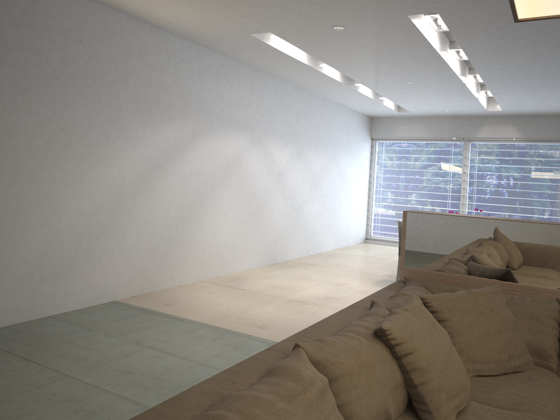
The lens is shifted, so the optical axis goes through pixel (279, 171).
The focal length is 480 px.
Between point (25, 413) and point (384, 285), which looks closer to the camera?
point (25, 413)

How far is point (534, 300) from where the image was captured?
226cm

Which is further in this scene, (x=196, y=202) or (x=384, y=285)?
(x=384, y=285)

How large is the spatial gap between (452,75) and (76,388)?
4992 millimetres

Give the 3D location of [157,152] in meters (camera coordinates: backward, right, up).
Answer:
(-4.60, -1.17, 0.18)

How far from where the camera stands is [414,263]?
2.75 metres

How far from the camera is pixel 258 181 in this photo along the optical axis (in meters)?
6.17

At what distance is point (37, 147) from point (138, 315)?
150 centimetres

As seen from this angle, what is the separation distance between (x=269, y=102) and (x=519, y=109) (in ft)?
13.9

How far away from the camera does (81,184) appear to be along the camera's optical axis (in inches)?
153

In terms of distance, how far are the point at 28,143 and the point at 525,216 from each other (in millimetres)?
7858

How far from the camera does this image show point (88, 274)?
3.98 meters

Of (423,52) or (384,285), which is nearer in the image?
(423,52)

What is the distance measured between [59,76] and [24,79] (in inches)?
11.2

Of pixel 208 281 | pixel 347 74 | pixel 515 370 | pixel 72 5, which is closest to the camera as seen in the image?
pixel 515 370

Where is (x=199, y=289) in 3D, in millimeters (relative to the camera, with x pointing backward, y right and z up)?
(-4838, -802, -1177)

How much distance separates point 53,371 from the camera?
2.70 m

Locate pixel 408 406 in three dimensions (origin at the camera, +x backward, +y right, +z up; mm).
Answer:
(-1640, 437, -794)

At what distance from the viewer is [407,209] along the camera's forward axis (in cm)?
941

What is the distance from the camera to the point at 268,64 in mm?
5713

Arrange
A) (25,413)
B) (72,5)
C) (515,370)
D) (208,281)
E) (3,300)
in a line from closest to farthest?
(515,370)
(25,413)
(3,300)
(72,5)
(208,281)

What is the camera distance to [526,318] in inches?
86.1

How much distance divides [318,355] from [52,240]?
2.94 m
